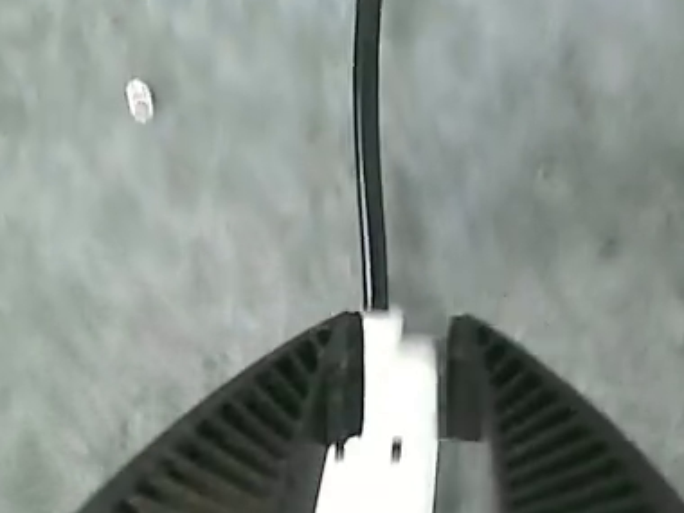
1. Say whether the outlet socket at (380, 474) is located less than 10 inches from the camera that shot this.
yes
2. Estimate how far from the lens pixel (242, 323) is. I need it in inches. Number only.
7.8
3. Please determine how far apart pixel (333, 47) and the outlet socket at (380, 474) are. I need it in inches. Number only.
3.7
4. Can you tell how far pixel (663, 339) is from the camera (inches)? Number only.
7.7
